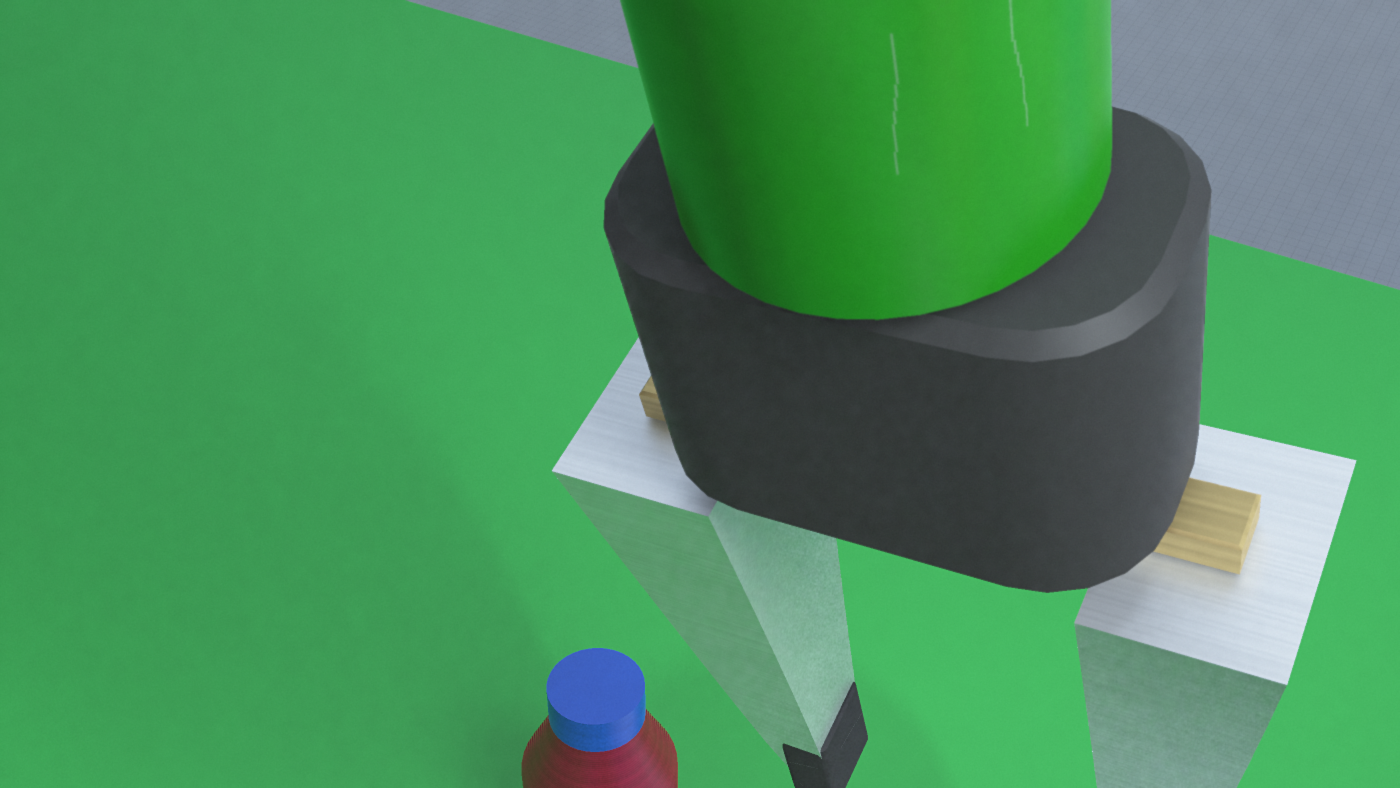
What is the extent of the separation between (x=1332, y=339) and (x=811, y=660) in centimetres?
63.8

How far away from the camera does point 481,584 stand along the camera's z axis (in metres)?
0.703

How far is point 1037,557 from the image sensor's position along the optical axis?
196 mm

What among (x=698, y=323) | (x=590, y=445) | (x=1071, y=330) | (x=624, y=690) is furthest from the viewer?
(x=624, y=690)

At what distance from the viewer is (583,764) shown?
50.1 centimetres

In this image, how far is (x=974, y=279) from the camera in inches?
6.62

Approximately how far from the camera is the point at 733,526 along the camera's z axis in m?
0.238

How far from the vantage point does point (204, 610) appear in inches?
27.19

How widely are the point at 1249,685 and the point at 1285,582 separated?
0.047 ft

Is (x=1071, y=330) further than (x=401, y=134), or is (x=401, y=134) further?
(x=401, y=134)

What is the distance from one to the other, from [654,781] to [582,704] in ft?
0.125

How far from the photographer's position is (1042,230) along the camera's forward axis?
16.8 centimetres

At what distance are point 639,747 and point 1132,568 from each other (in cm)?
31.7

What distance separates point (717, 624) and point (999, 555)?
77 mm

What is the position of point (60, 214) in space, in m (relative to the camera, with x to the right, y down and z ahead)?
(-0.356, -0.100, 0.916)

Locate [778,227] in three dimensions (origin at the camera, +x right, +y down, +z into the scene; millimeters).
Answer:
(8, -17, 165)

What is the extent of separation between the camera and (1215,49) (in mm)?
2794

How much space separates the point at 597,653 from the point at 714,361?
328 mm

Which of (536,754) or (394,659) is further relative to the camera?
(394,659)

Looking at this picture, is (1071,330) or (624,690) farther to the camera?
(624,690)

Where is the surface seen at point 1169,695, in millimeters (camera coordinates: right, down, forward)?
(61, 39, 213)

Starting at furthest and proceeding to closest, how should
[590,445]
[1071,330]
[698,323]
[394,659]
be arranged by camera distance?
[394,659] > [590,445] > [698,323] > [1071,330]

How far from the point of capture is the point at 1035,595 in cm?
70.1
